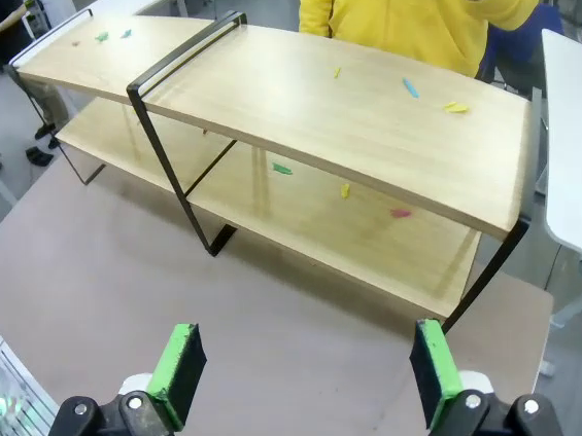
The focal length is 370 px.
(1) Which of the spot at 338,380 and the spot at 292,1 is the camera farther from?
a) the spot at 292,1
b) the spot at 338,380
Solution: a) the spot at 292,1
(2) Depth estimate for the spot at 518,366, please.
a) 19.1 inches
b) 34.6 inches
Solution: a) 19.1 inches
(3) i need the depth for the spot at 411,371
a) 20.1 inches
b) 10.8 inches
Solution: a) 20.1 inches
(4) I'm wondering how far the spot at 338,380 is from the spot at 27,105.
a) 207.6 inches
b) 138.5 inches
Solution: b) 138.5 inches
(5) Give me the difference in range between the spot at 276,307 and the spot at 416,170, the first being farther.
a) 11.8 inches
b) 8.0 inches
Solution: a) 11.8 inches
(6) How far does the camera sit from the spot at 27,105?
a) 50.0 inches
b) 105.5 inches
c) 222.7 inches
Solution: b) 105.5 inches
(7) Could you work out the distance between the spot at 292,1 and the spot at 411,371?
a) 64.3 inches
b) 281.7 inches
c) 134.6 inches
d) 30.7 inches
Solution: c) 134.6 inches
